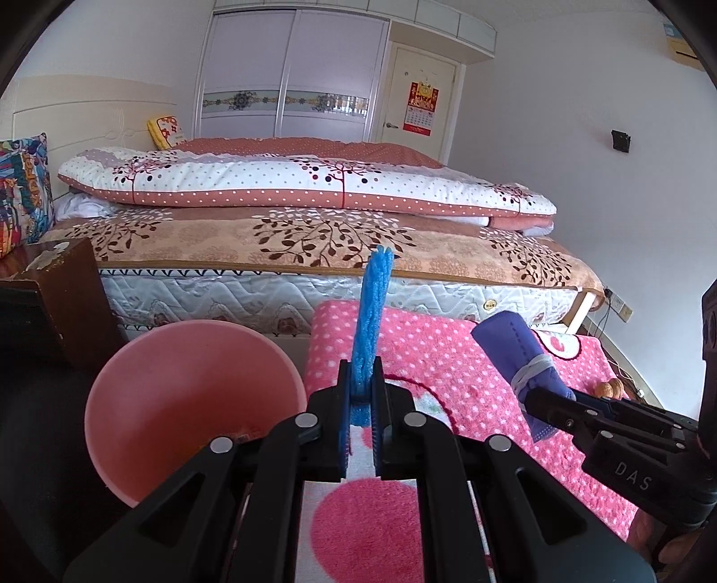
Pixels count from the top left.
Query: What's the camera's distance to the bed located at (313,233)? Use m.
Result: In camera coordinates, the bed located at (313,233) has a depth of 0.588 metres.
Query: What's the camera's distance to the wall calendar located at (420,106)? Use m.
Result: In camera coordinates, the wall calendar located at (420,106) has a depth of 2.799 metres.
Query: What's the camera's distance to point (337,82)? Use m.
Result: In camera coordinates, point (337,82) has a depth of 2.060 metres.
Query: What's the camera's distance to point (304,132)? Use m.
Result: In camera coordinates, point (304,132) has a depth of 2.297 metres.
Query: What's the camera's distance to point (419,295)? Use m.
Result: In camera coordinates, point (419,295) has a depth of 0.628 metres.
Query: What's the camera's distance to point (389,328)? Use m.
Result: In camera coordinates, point (389,328) has a depth of 0.357 metres.
